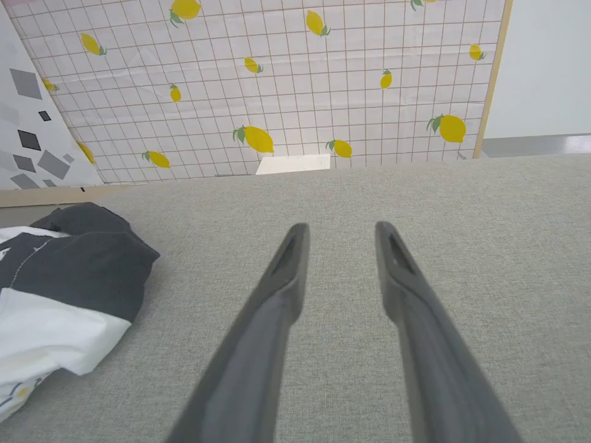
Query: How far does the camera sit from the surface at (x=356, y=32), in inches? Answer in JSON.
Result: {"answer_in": 29.2}
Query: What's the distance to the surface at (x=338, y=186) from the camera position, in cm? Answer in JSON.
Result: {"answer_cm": 39.9}
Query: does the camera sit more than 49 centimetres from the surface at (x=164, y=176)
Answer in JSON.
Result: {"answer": true}
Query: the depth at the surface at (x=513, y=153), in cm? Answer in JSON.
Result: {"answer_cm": 107.9}
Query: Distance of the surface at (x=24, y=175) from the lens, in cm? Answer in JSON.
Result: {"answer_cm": 116.7}
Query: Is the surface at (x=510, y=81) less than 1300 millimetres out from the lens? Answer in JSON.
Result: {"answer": true}
